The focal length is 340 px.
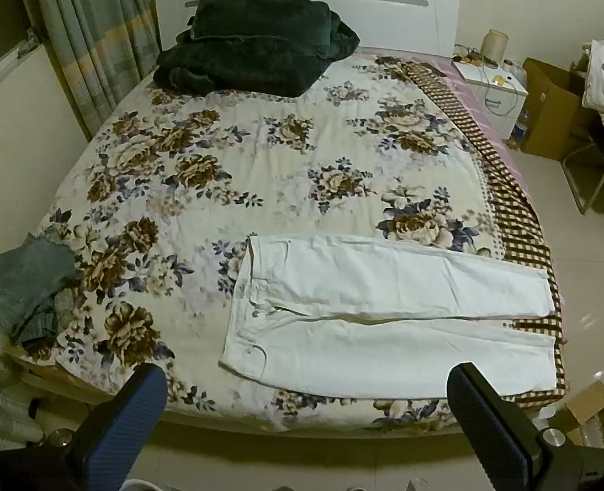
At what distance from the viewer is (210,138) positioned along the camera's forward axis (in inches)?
44.56

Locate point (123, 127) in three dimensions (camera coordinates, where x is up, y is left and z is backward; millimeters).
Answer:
(497, 736, -1208)

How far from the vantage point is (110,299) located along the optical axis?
2.546ft

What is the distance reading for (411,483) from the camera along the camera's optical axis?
858 millimetres

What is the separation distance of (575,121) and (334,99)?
163.1 cm

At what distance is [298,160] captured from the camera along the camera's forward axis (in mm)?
1055

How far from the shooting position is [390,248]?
847 mm

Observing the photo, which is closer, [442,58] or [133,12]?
[133,12]

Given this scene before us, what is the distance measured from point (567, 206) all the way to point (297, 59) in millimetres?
1760

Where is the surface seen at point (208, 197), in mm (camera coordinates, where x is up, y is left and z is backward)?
(143, 274, -968)

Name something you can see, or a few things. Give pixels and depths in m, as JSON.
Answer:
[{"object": "nightstand", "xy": [491, 95], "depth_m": 1.589}, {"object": "dark green blanket", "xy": [254, 45], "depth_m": 1.281}, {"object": "floral bed", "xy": [204, 177], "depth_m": 1.016}]

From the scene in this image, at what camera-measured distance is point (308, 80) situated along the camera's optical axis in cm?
134.1

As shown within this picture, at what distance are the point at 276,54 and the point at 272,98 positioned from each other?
22.6 cm

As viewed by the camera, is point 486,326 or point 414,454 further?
point 414,454

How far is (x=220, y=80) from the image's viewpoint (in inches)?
51.38

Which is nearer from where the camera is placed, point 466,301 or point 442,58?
point 466,301

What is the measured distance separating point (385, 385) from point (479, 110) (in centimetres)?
125.2

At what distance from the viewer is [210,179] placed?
1.009 metres
